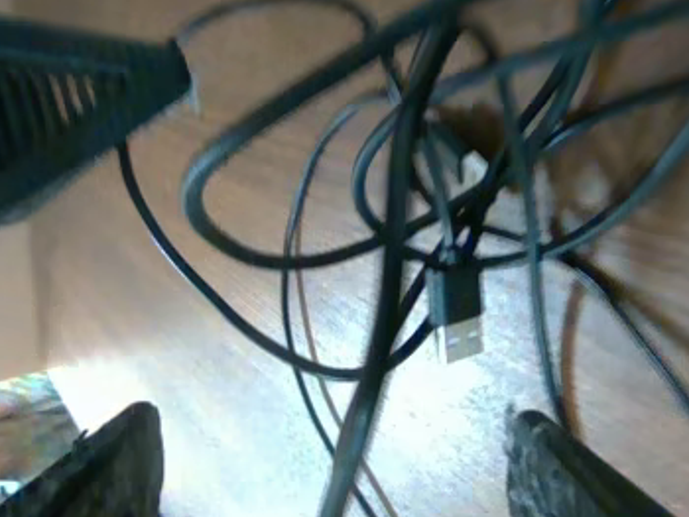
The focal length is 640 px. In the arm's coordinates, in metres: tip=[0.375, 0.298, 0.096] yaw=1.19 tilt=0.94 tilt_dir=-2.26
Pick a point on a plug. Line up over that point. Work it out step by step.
Plug: at (457, 282)
Spot straight below the gripper: (678, 301)
Gap right in the image ≈ -0.045 m
Gap up in the image ≈ -0.001 m
Image right, in the arm's axes = (cos(yaw), sin(yaw)) = (cos(1.19), sin(1.19)) = (0.372, 0.928)
Image up, in the arm's axes = (-sin(yaw), cos(yaw)) = (-0.928, 0.372)
Move = gap right × image right + gap up × image up = -0.045 × (0.372, 0.928) + (-0.001) × (-0.928, 0.372) = (-0.016, -0.042) m
Goal = tip + move = (0.375, 0.298) + (-0.016, -0.042) = (0.359, 0.256) m
Distance to move = √((-0.016)² + (-0.042)²) = 0.045 m
Lined up to begin with (within 0.02 m)? 0.045 ≥ 0.02, so no
